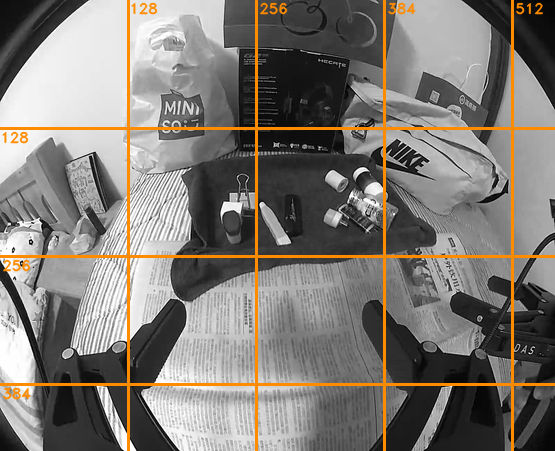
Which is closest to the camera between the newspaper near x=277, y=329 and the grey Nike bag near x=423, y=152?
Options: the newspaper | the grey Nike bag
the newspaper
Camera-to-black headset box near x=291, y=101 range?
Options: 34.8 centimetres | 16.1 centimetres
34.8 centimetres
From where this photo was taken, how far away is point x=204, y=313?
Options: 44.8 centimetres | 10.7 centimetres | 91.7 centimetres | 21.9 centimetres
21.9 centimetres
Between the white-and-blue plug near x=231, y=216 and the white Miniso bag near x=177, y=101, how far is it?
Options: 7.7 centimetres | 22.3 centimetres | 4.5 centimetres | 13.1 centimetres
22.3 centimetres
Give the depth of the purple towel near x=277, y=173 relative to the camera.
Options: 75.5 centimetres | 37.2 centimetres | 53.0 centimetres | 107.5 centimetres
37.2 centimetres
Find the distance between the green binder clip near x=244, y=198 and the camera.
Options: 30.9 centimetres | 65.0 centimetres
30.9 centimetres
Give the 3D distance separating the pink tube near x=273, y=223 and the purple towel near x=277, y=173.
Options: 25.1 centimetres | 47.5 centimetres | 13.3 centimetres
13.3 centimetres
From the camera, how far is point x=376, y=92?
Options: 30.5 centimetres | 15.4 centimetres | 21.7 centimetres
30.5 centimetres
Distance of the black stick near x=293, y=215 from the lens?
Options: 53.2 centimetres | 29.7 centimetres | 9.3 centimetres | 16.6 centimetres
29.7 centimetres
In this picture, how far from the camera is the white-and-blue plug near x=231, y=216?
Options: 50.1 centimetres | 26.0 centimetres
26.0 centimetres
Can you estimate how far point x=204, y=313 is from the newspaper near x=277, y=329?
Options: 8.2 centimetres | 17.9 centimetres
8.2 centimetres
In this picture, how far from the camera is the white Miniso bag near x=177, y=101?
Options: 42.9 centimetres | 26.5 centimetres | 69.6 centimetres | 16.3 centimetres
26.5 centimetres
